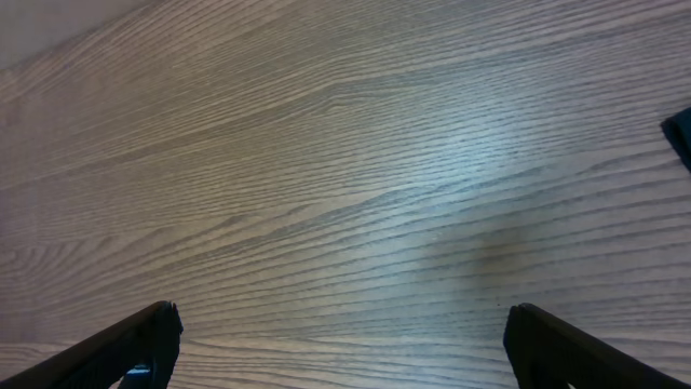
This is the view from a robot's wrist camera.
Operator: Measure how far the surface at x=375, y=233 and the surface at x=471, y=186 are from each other. [cm]
Robot: 8.6 centimeters
Operator: the depth at the surface at x=563, y=106 in cm?
Robot: 25.0 centimeters
Operator: How far into the scene is the surface at x=648, y=247, counting from the camera in cm?
Robot: 23.1 centimeters
Operator: Determine whether the surface at x=471, y=186 is positioned at a distance of less than 20 centimeters from the camera. True or false?
Robot: false
Operator: I'd like the distance from the camera to the surface at x=595, y=63. [cm]
Robot: 24.4 centimeters
Operator: Please report the distance between the lens and the surface at x=375, y=233. [cm]
Robot: 29.6 centimeters
Operator: How far into the scene is the surface at x=406, y=224, counting from the camera in cm?
Robot: 28.7 centimeters
